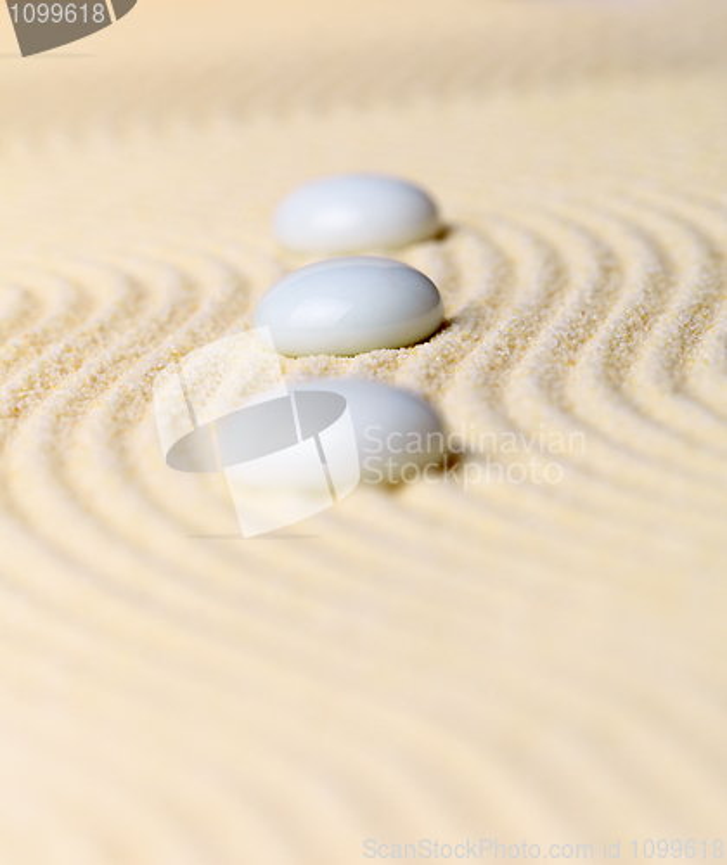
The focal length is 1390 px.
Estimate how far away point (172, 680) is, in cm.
13.3
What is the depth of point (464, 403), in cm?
16.7
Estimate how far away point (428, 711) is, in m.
0.128
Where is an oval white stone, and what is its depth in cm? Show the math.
Location: (350, 307)
Endpoints: (255, 315), (440, 300)
Size in the image = √((440 − 255)² + (315 − 300)²) = 186 px
Real size ≈ 2.4 cm
Distance from the camera = focal length × real size ÷ size in the image = 1390 × 2.4 ÷ 186 = 17.9 cm
